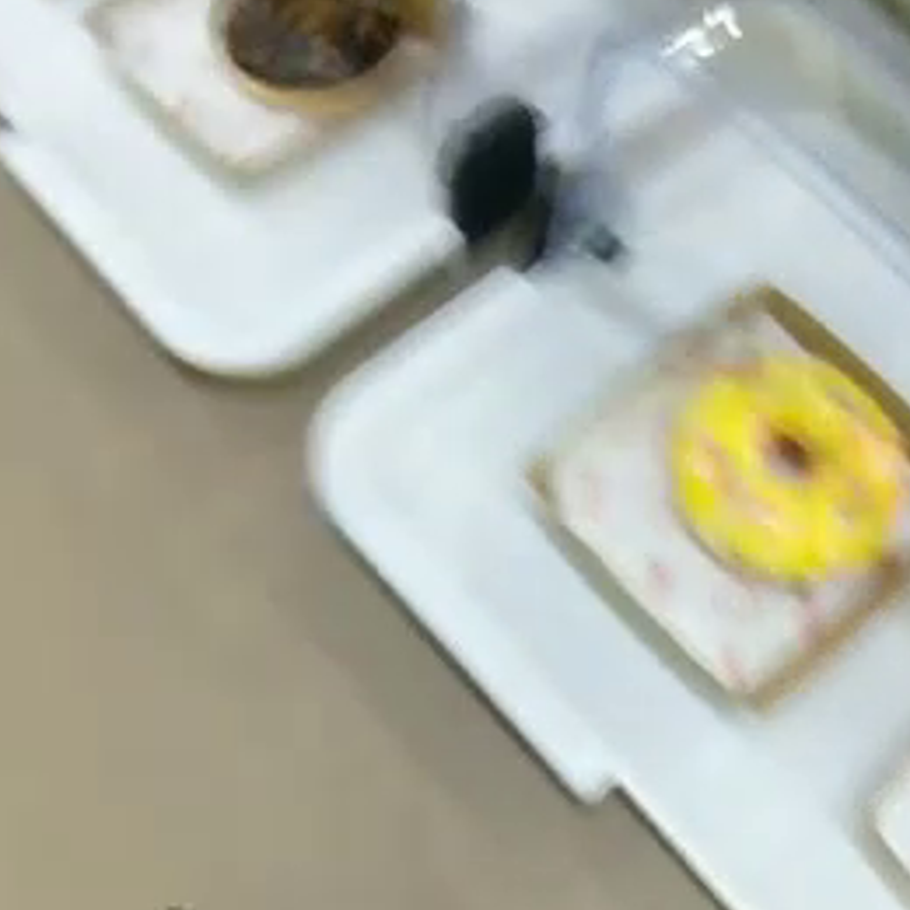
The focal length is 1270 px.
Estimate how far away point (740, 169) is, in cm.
55.3
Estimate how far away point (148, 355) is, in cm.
52.5
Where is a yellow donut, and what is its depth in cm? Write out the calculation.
Pixel: (782, 449)
Endpoints: (673, 469), (901, 469)
Size in the image = 901 - 673 = 228 px
True size ≈ 9.1 cm
Distance from the camera = focal length * true size / size in the image = 1270 * 9.1 / 228 = 50.7 cm
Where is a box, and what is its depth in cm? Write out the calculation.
Pixel: (750, 635)
Endpoints: (646, 372), (867, 620)
Size in the image = sqrt((867 - 646)^2 + (620 - 372)^2) = 332 px
True size ≈ 13.6 cm
Distance from the camera = focal length * true size / size in the image = 1270 * 13.6 / 332 = 52.0 cm
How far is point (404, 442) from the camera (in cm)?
50.1
